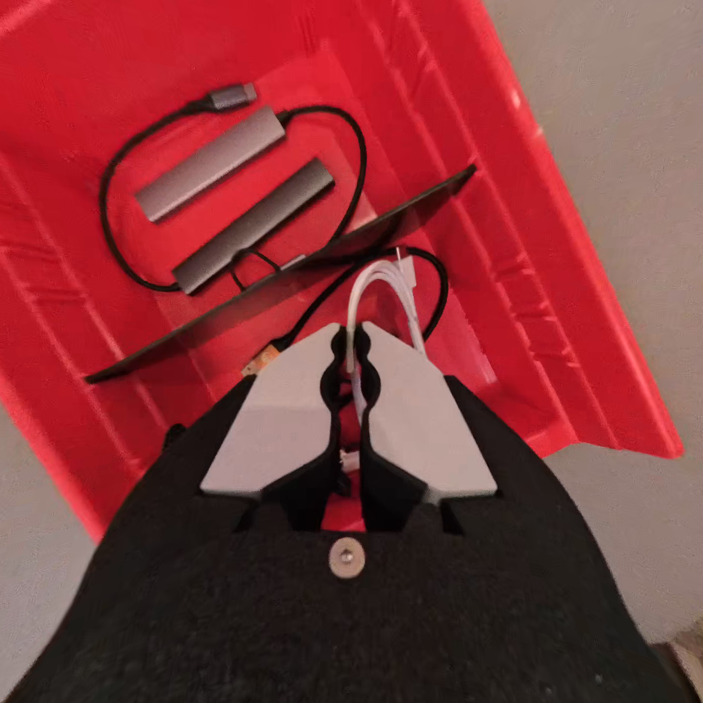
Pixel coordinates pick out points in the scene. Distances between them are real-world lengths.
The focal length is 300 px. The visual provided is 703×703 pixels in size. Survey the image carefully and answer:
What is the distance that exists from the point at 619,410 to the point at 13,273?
267 mm

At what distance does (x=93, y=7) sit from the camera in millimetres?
127

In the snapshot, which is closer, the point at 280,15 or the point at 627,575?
the point at 280,15

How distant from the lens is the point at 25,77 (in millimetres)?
137

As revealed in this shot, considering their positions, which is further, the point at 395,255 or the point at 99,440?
the point at 395,255

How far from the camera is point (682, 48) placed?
191 mm

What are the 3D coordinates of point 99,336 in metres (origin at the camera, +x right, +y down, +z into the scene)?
(-0.132, -0.008, 0.157)

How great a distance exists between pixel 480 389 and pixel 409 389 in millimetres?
143

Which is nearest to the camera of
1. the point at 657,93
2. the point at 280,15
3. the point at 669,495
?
the point at 280,15

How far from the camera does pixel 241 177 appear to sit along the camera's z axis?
0.199 m

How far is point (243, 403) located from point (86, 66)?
0.627 ft

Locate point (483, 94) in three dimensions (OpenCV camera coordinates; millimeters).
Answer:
(47, -93, 107)

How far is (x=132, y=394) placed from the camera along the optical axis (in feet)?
0.510

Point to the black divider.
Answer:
[265,297]

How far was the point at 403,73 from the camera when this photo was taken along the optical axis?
141 mm

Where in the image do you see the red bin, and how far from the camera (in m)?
[516,263], 0.133 m

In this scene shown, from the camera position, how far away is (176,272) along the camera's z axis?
0.195m

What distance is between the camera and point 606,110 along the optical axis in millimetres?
195

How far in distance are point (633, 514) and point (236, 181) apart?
0.367m
